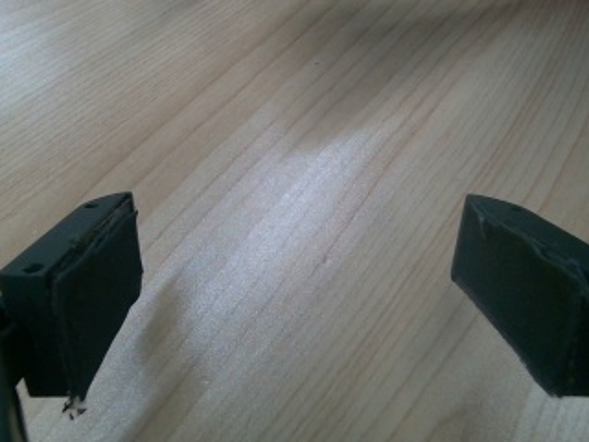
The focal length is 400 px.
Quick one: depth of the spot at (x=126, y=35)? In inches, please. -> It's about 6.5 inches away.
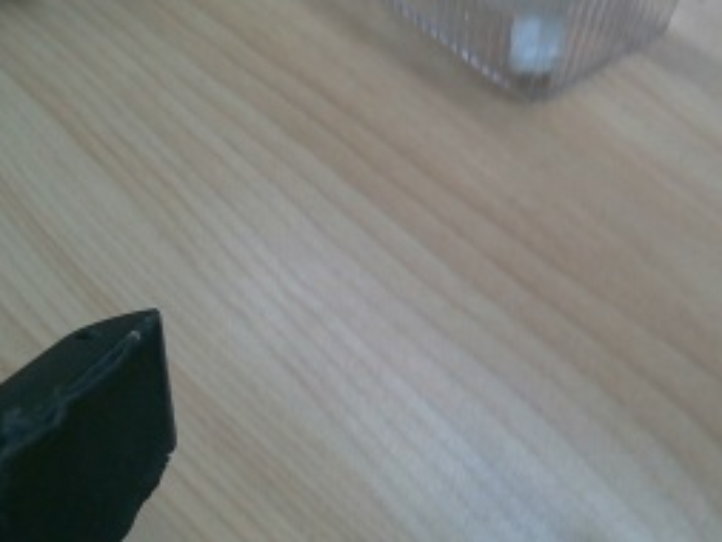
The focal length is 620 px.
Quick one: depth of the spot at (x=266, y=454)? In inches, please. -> It's about 6.1 inches away.
